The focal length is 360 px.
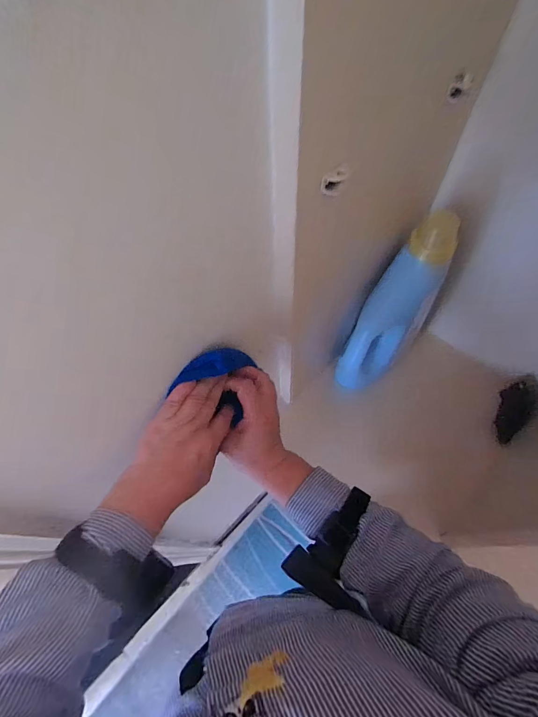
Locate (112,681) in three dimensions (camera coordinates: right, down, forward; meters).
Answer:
(-0.450, 0.928, 1.031)

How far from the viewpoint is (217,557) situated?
1.159 metres

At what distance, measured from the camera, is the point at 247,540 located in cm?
117.9

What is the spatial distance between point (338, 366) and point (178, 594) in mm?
958

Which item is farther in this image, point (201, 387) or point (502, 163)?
point (502, 163)

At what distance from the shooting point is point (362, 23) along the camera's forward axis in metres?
0.554

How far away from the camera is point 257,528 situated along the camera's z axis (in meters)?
1.187

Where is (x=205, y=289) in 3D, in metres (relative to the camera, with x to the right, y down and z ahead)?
(-0.066, -0.072, 0.371)

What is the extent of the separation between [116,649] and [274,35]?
142.5 cm

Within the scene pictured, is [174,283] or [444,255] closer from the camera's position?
[174,283]

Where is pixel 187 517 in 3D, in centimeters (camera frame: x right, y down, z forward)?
(-25.2, 49.4, 111.5)

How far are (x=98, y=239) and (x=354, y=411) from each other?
0.545 meters

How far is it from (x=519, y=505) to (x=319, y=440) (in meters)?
0.344

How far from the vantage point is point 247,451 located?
38.5 cm

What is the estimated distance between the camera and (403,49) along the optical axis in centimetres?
53.7

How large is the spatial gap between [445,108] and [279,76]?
43.1cm

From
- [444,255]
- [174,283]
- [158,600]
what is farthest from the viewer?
[158,600]

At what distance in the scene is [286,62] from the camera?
0.206 metres

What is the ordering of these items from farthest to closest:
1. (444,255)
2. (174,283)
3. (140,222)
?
(444,255) > (174,283) > (140,222)

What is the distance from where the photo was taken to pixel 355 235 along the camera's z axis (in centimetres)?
65.9

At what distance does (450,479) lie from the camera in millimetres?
672

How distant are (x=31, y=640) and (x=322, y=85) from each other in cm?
79.9

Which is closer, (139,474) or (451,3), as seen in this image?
(139,474)
